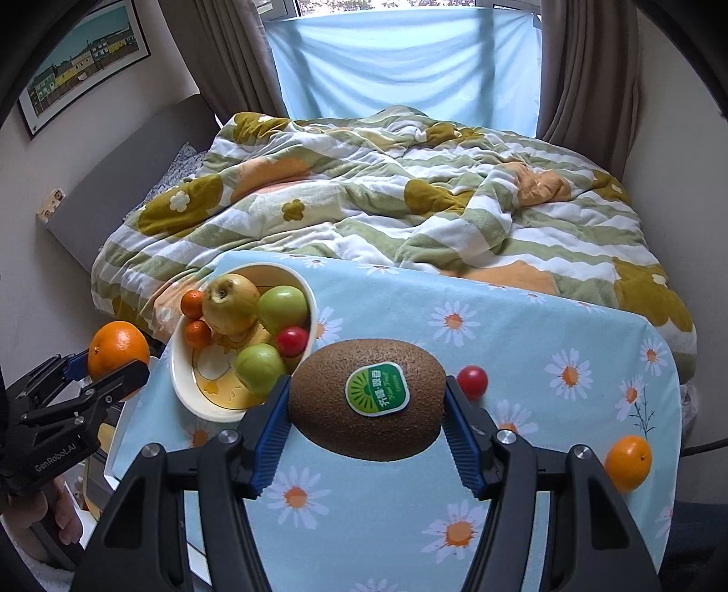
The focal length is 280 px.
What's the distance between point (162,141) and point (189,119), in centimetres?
~22.3 centimetres
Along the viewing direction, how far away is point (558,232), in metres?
Around 0.572 metres.
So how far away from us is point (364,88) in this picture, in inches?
Its depth is about 42.6 inches.
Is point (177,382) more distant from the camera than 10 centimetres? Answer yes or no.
yes
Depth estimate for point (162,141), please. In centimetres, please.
That's 90.7 centimetres.
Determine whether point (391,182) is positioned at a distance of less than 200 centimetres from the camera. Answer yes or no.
yes
